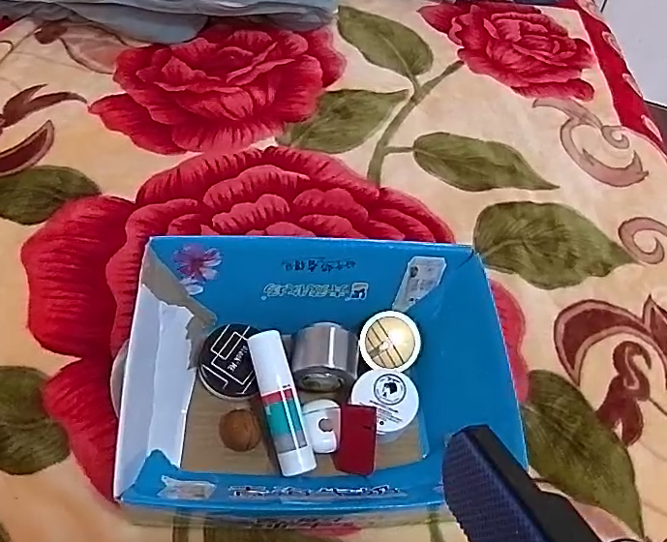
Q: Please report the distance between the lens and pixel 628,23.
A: 64.7 in
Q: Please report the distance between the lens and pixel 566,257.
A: 29.7 in
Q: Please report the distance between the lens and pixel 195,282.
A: 22.5 in
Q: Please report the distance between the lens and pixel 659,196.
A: 33.2 in
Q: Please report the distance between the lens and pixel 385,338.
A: 23.5 in
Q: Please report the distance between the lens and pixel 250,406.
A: 22.5 in
